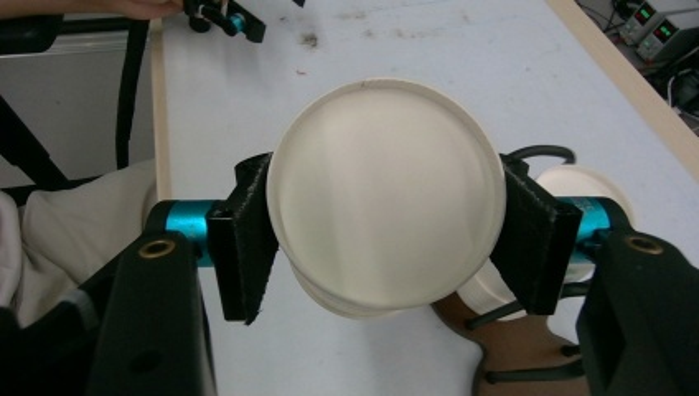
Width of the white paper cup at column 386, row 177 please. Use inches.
2.3
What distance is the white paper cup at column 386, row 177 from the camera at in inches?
3.7
